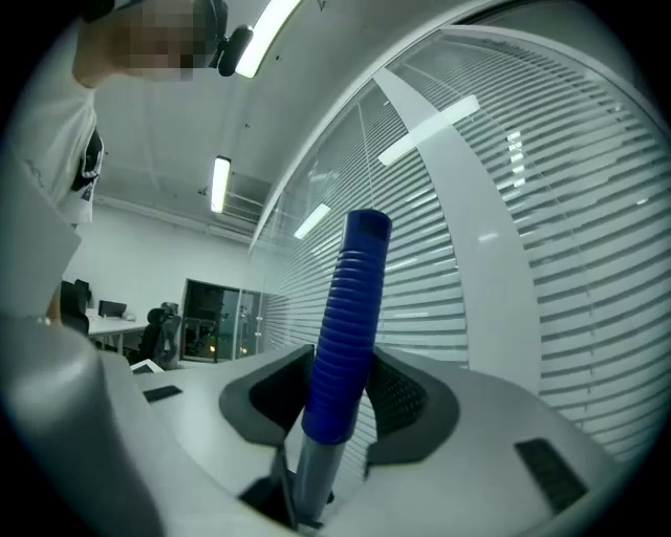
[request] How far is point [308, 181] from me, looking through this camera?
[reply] Roughly 88.4 cm.
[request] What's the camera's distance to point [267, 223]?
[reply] Roughly 190.6 cm.
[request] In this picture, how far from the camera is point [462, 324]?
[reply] Roughly 17.6 cm.
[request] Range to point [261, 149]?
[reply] Roughly 210.4 cm.
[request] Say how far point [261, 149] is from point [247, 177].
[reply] Roughly 70.9 cm.
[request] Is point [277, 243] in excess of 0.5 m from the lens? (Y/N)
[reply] Y.
